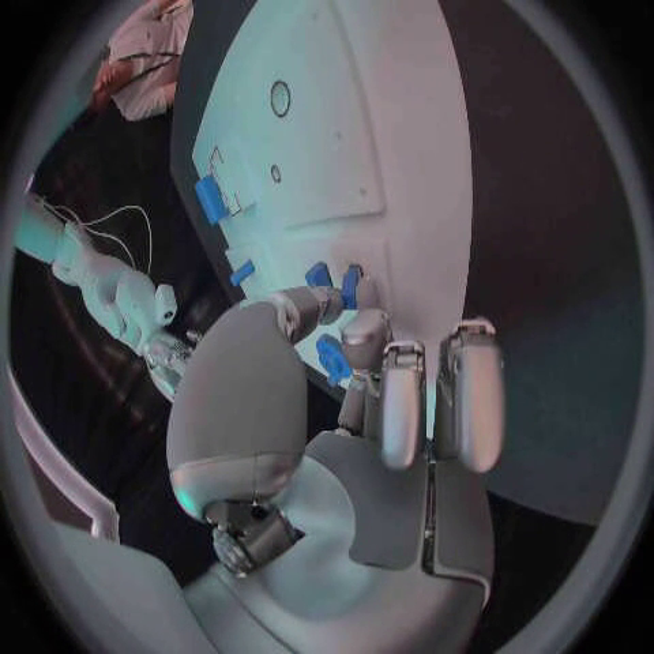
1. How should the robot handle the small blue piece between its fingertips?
It should pinch it gently but firmly between the fingertips and move slowly so it doesn't bump the pieces nearby.
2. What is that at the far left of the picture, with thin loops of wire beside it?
It looks like a pale, jointed robot arm.
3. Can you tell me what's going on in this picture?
A grey robot hand reaches its fingertips to a small blue piece on a white board with other blue parts, while another robot arm and part of a person are visible on the left.
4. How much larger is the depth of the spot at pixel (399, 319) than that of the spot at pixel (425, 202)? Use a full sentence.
The spot at pixel (399, 319) sits deeper in the scene than the spot at pixel (425, 202), by 6 cm.
